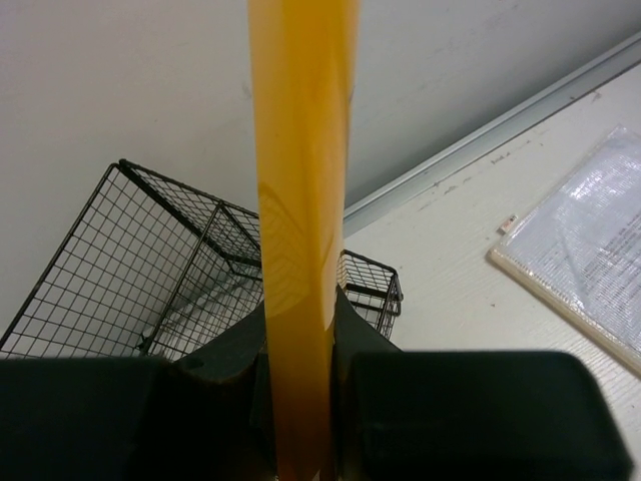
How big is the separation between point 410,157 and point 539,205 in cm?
18.1

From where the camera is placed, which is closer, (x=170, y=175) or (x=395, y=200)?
(x=170, y=175)

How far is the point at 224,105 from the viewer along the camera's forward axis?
36.7cm

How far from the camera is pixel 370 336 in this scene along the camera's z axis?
90 millimetres

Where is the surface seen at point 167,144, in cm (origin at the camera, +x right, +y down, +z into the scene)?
(-14.7, -9.6, 36.9)

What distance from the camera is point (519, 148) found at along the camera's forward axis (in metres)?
0.497

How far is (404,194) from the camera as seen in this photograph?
0.519m

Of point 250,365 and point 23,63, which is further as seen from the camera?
point 23,63

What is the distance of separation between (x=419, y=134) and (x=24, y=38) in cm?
42.4

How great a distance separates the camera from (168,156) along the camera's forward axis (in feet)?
1.242

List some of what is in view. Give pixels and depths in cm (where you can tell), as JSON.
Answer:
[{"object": "black wire rack", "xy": [151, 271]}, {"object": "yellow plastic folder", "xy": [300, 170], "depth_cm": 6.9}]

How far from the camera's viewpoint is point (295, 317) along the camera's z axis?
0.077 m

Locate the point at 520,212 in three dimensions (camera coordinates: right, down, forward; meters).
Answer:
(0.233, -0.039, 0.460)

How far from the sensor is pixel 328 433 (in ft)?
0.274

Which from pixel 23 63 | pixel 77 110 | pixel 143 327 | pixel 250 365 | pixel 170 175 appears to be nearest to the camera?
pixel 250 365

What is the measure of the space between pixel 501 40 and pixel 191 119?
37.6cm

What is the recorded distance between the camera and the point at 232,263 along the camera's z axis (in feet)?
1.652

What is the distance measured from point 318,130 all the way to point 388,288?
36.6cm
